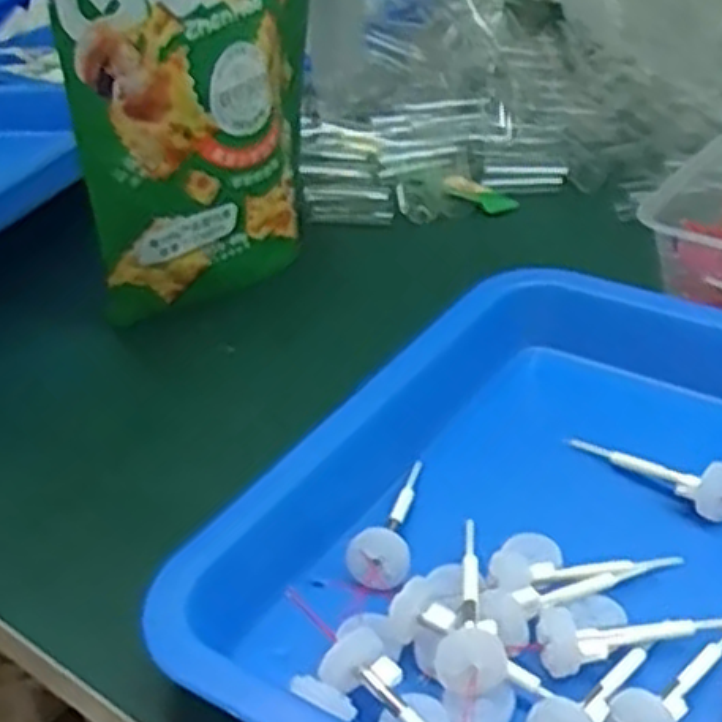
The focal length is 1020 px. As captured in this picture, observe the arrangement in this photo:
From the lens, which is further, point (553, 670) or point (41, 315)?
point (41, 315)

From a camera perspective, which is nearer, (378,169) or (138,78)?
(138,78)

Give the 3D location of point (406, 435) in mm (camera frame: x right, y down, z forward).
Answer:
(18, 29, 402)

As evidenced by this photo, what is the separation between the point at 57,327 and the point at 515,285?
0.25m

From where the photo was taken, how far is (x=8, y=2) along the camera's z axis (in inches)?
34.35

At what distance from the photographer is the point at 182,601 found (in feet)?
1.04

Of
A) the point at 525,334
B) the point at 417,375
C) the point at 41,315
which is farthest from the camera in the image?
the point at 41,315

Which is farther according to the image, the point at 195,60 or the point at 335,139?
the point at 335,139

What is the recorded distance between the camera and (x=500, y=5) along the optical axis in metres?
0.80

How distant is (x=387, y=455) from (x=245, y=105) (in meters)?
0.19

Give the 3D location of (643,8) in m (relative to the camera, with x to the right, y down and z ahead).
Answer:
(0.190, -0.236, 0.682)

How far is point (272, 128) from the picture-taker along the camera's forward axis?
50.3 cm

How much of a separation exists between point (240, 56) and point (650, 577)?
0.29 meters

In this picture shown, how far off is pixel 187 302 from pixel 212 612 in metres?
0.22

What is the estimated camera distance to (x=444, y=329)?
17.19 inches

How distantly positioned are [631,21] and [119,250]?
0.41m

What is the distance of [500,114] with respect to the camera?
616 millimetres

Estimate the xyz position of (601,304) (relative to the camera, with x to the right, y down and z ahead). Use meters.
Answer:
(0.105, -0.025, 0.444)

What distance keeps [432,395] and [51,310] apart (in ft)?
0.88

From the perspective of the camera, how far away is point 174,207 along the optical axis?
48.1cm

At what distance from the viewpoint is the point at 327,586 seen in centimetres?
35.4

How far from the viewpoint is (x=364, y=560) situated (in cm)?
34.5

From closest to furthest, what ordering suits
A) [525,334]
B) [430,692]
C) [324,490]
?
[430,692]
[324,490]
[525,334]
